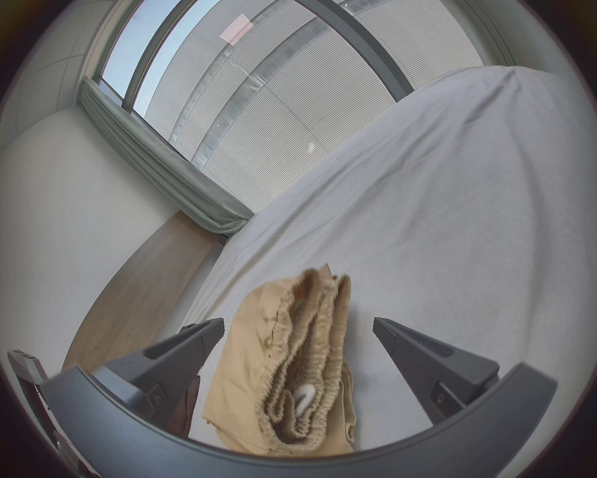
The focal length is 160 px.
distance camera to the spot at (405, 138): 30.7 cm
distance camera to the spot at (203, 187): 101.8 cm
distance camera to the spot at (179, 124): 85.5 cm
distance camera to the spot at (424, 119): 29.5 cm
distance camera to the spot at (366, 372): 10.7 cm
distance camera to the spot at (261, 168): 104.8 cm
